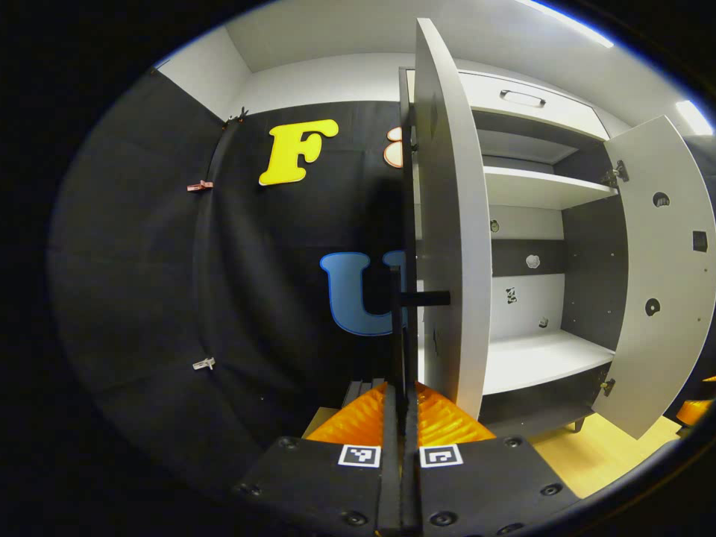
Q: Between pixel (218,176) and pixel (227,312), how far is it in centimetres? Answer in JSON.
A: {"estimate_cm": 47.1}
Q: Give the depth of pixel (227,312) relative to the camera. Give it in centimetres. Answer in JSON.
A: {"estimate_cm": 60.8}
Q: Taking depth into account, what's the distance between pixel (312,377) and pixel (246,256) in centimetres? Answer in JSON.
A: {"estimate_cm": 40.2}
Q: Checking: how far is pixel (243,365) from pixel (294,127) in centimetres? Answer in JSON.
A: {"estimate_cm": 80.8}
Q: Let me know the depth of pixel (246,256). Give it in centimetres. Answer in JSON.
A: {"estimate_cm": 60.4}
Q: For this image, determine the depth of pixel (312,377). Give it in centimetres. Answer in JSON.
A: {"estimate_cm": 56.4}
